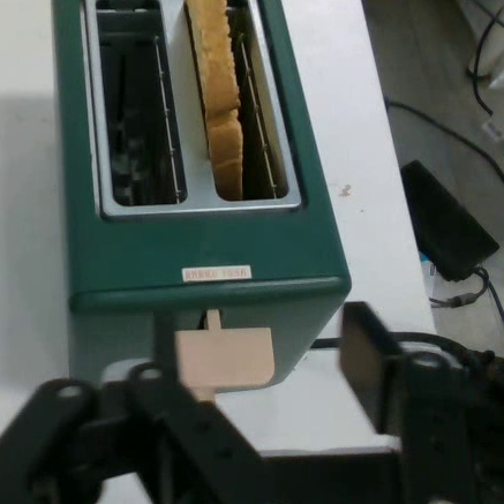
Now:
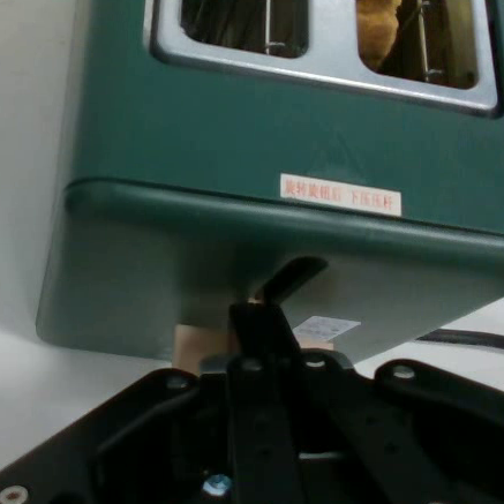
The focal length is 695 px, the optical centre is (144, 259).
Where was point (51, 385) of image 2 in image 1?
hidden
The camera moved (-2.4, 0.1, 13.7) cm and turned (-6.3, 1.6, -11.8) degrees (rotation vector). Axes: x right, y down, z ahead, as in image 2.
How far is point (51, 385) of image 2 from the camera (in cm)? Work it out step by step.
In image 1: hidden, so can't triangulate
Depth by eye ~ 28.6 cm
